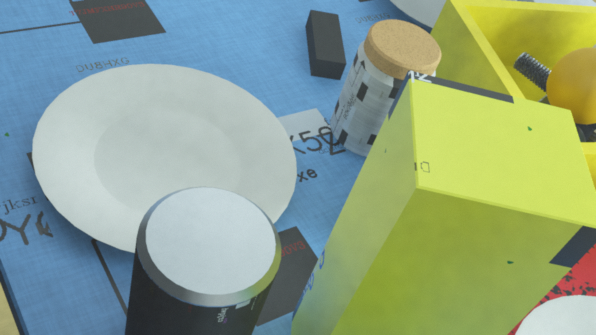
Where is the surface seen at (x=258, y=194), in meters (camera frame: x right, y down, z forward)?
(-0.029, 0.020, 0.500)

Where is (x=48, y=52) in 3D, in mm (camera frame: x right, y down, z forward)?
(-207, -95, 560)

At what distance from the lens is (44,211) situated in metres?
0.458

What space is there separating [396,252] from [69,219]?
24.8cm

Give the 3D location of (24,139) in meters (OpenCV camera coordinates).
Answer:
(-0.200, -0.020, 0.494)

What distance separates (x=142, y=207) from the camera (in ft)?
1.558

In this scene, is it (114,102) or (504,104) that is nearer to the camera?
(504,104)

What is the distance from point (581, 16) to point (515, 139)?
0.466 meters

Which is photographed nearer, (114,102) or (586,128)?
(114,102)

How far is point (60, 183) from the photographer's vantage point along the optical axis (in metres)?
0.460

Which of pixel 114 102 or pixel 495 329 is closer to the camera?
pixel 495 329

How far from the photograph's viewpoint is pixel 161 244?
33.2cm

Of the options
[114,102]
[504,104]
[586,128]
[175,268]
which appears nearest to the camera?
[504,104]

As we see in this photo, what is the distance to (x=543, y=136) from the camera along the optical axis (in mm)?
289

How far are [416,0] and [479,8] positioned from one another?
0.128 meters

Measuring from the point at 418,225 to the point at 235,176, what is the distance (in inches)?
10.52

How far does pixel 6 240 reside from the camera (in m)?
0.437

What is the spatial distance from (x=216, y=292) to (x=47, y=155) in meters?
0.213

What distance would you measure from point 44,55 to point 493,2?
1.351ft

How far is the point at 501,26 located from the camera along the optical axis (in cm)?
66.3

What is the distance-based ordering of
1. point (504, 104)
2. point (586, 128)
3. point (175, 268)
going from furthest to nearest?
point (586, 128) → point (175, 268) → point (504, 104)

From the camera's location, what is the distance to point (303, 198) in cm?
52.3

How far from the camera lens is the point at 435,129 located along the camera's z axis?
274mm
